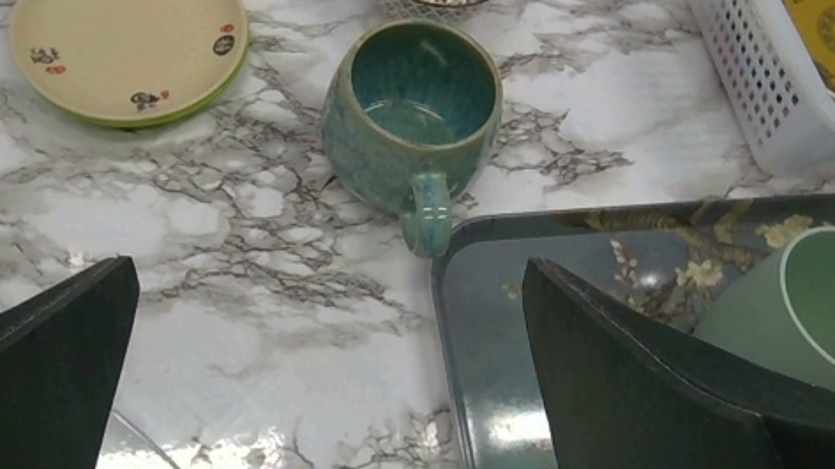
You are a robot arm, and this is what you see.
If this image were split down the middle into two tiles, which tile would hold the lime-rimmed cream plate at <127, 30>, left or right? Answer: left
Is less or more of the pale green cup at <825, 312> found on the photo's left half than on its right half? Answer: less
